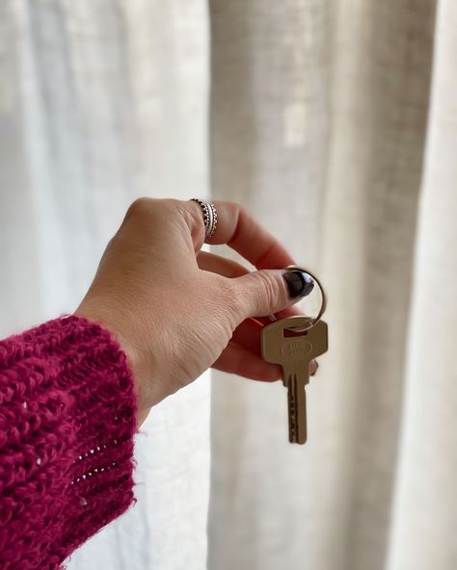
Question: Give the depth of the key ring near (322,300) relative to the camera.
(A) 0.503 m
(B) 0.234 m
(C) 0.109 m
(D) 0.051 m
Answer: (A)

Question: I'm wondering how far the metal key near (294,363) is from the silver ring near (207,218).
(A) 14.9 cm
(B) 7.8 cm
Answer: (B)

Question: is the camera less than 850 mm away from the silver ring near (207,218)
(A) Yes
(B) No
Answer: (A)

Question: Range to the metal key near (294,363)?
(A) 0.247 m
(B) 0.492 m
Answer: (B)

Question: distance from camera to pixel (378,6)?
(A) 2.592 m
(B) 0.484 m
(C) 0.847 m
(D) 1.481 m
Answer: (B)

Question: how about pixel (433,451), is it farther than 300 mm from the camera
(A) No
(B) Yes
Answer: (B)

